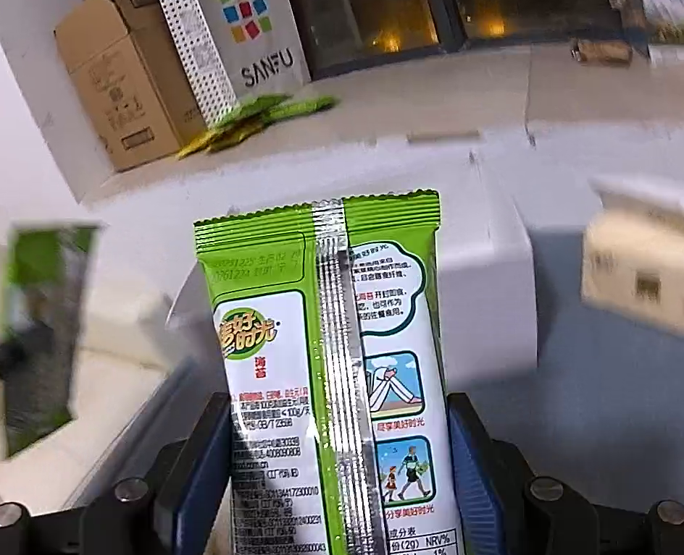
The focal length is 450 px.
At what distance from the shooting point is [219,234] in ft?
0.44

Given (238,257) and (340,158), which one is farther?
(340,158)

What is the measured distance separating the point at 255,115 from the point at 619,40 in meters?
0.73

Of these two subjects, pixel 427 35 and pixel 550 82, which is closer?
pixel 550 82

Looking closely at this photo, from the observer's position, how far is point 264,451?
0.11 m

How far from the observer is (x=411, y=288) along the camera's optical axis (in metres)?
0.13

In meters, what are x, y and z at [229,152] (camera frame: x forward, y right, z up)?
(0.691, -0.182, 0.205)

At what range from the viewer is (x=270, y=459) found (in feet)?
0.36

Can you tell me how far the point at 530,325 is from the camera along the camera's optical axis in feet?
1.02

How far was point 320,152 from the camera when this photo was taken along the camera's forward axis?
0.55m

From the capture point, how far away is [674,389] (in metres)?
0.26

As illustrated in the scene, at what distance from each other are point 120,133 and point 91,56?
188 mm

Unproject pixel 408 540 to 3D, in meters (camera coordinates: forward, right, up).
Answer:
(0.098, 0.017, -0.067)

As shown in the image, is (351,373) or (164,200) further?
(164,200)

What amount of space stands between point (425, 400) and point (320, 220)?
0.06 m

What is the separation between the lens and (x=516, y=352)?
12.88 inches

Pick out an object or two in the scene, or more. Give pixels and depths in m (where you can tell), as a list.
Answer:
- cardboard box (118,79): 0.760 m
- pale window ledge (488,92)
- spotted SANFU paper bag (235,21): 0.806 m
